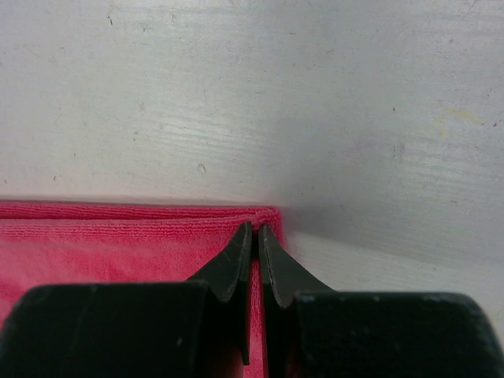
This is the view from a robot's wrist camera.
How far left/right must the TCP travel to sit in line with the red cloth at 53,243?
12.9 cm to the left.
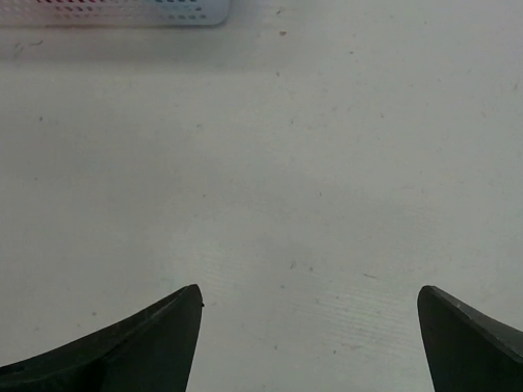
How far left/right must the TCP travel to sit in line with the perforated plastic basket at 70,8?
23.2 cm to the left.
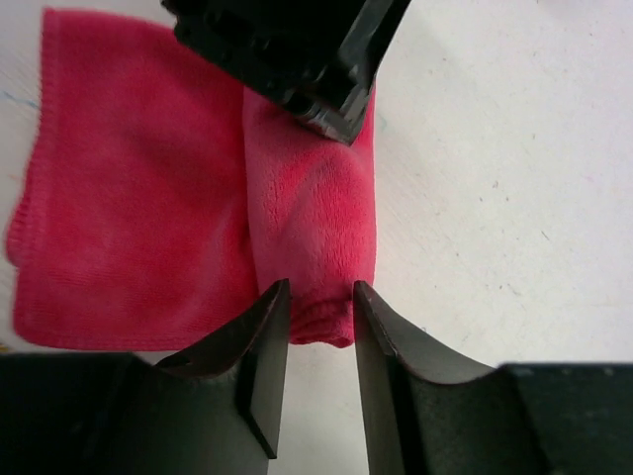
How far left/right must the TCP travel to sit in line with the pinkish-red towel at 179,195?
7.0 cm to the left.
